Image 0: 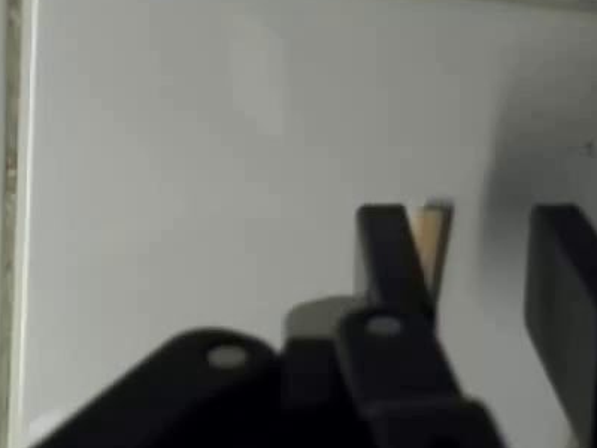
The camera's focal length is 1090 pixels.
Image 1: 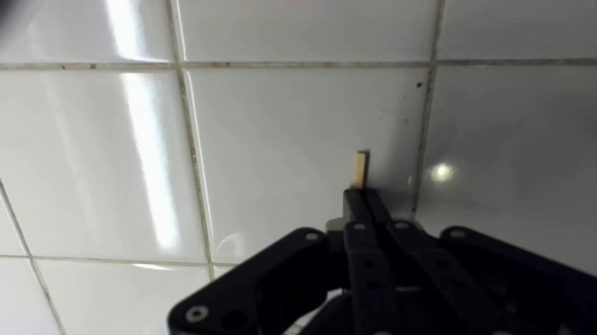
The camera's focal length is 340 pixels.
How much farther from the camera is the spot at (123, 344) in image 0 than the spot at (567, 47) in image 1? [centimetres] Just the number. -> 7.1
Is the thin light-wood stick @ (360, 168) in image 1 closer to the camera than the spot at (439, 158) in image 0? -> Yes
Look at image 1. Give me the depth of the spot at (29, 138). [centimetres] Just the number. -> 17.4
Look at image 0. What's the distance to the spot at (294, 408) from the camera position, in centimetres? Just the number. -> 12.3
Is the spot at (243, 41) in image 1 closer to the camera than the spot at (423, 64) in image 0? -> Yes
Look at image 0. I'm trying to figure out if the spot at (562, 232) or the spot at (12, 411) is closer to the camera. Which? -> spot at (562, 232)
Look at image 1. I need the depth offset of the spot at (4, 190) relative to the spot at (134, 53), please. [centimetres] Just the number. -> 3.5
